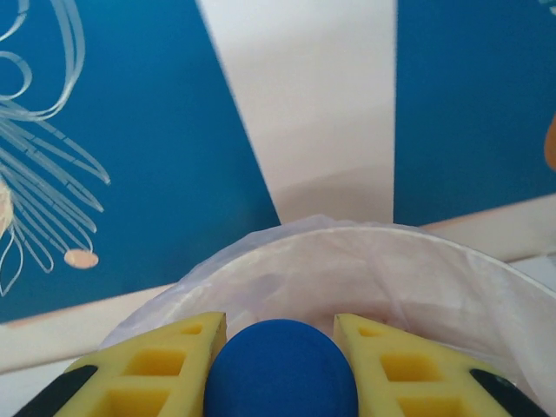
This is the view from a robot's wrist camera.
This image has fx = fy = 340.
Work out how far the surface at (358, 267) is from the camera's viewpoint. (Unit: millimetres)
Answer:
~246 mm
Work out how far the surface at (481, 262) is from the camera's viewpoint. (Unit: millimetres)
Answer:
~190 mm
Work out how far the surface at (114, 314) is from the camera's viewpoint. (Unit: millimetres)
Answer:
~479 mm
Work out how far the surface at (228, 403) is from the camera's viewpoint. (Unit: millimetres)
Answer:
~64 mm
Work out how far the surface at (60, 371) is from the camera's viewpoint. (Unit: millimetres)
Answer:
~537 mm
Work out how far the surface at (366, 112) is from the camera's viewpoint. (Unit: millimetres)
Answer:
~282 mm
Find the depth of the surface at (326, 305). (Unit: millimetres)
Answer:
~283 mm
